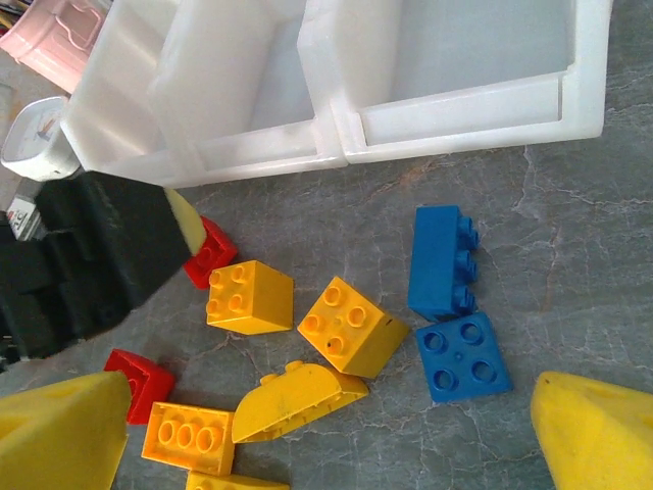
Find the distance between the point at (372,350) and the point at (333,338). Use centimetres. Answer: Roughly 2.1 centimetres.
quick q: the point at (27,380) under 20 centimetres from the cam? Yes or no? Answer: No.
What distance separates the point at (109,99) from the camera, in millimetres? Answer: Roughly 342 millimetres.
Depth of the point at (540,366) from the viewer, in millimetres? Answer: Roughly 169 millimetres.
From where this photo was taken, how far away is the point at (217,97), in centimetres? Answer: Roughly 28.8 centimetres.
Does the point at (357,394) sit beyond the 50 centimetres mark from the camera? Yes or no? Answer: No.
